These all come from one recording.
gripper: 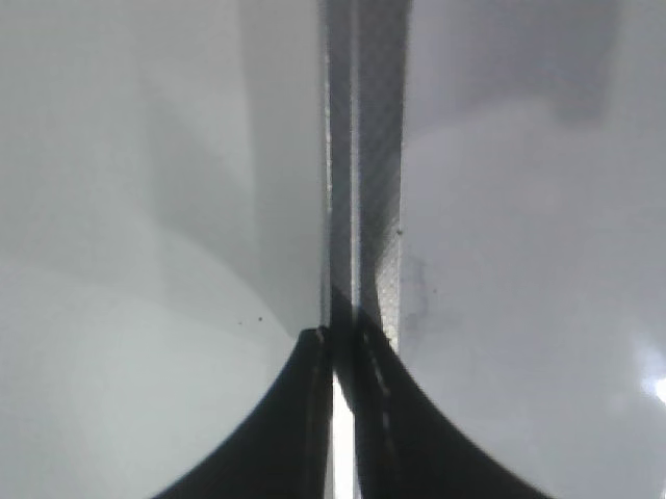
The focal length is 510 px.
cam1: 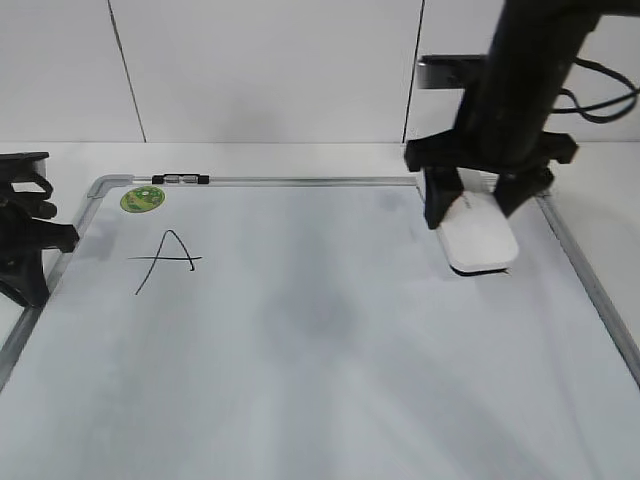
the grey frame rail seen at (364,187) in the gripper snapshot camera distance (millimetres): 113
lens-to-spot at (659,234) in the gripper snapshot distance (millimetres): 121
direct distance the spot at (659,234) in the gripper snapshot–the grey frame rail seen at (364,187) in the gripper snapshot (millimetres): 71
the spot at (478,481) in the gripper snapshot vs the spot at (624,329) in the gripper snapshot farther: spot at (624,329) in the gripper snapshot
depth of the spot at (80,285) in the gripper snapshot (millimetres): 120
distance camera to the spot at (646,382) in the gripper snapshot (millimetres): 136
